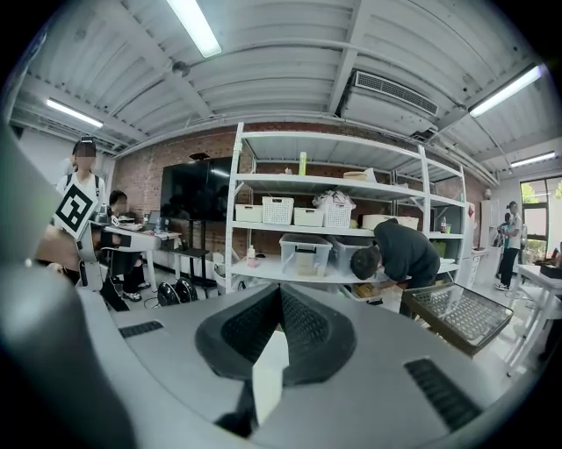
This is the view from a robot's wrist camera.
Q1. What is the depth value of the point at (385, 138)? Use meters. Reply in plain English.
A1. From the viewpoint of this photo, the point at (385, 138) is 1.55 m away.

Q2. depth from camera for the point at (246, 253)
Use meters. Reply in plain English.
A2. Along the camera's viewing axis, the point at (246, 253) is 1.79 m out.

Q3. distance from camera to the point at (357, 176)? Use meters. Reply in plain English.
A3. Seen from the camera, the point at (357, 176) lies at a depth of 1.04 m.

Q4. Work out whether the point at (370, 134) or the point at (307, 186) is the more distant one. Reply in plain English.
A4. Of the point at (370, 134) and the point at (307, 186), the one sitting further away is the point at (370, 134).

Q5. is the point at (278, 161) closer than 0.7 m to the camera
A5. No.

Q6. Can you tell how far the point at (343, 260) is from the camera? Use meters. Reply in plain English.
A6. The distance from the camera to the point at (343, 260) is 1.05 m.

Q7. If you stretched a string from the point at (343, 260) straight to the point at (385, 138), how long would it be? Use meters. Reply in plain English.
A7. The Euclidean distance from the point at (343, 260) to the point at (385, 138) measures 2.04 m.

